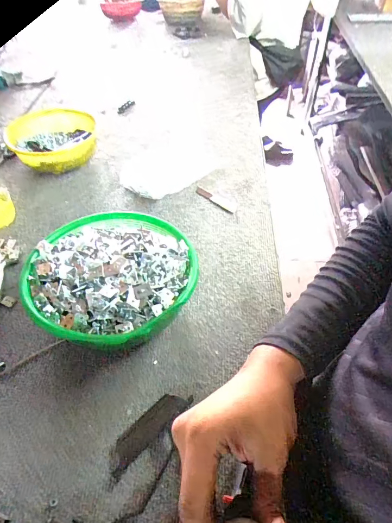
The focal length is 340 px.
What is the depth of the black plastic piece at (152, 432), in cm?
40.5
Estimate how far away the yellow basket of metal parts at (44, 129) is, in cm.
70.6
